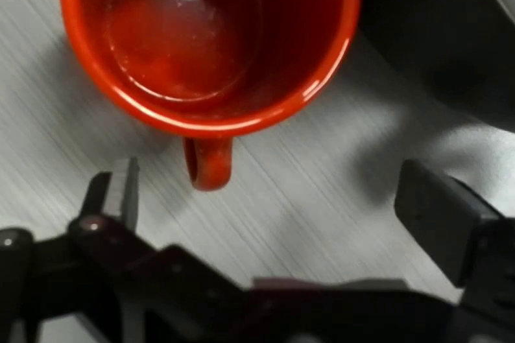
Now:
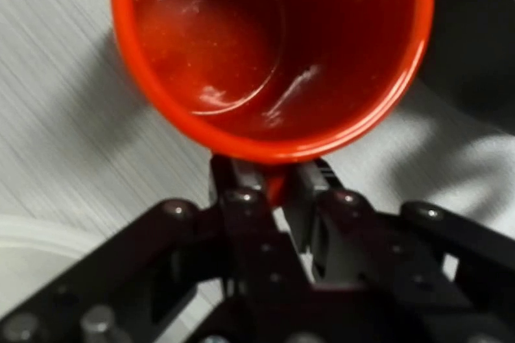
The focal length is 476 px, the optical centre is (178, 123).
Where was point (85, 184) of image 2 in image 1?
[32, 168]
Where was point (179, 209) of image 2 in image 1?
on the gripper
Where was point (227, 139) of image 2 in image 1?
moved
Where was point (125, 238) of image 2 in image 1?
on the gripper
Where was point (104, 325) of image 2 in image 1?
on the gripper
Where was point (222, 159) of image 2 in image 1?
moved
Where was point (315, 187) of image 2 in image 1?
on the gripper
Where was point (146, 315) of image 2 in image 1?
on the gripper
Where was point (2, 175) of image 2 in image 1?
out of view
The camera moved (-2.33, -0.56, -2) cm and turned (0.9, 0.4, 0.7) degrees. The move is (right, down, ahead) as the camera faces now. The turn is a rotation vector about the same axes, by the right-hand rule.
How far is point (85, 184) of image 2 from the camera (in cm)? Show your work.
Same point in image 1: (32, 168)
Lens distortion: small
With the camera's turn undone = (32, 168) rotated by (-0.9, -0.4, -0.7) degrees = (29, 177)
Shift in x = 29 − 85 = -56 px
Pixels from centre = 29 − 178 = -149 px
Depth = (focal length × move right − pixels from centre × move ahead) ÷ shift = (476 × (-2.33) − (-149) × (-2)) ÷ (-56) = (-1109.08 − 298) ÷ (-56) = -1407.08 ÷ (-56) = 25.1 cm
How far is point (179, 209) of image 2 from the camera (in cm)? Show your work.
Same point in image 1: it moves with the camera, so can't triangulate
Estimated depth ≈ 11.8 cm
